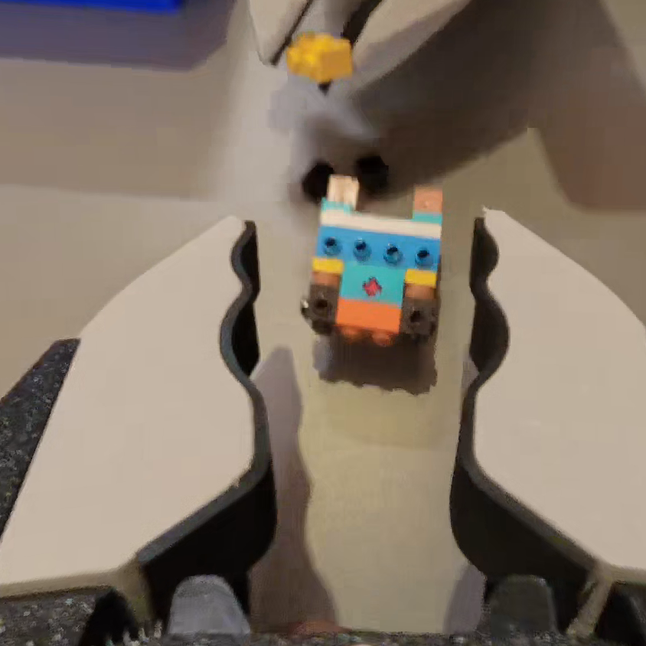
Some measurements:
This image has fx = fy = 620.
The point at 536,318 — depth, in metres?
0.094
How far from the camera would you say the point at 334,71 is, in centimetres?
15.5
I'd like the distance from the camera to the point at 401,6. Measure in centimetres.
15.4
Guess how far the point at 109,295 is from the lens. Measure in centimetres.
19.5
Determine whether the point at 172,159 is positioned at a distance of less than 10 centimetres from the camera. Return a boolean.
False
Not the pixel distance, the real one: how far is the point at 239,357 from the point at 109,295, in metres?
0.105
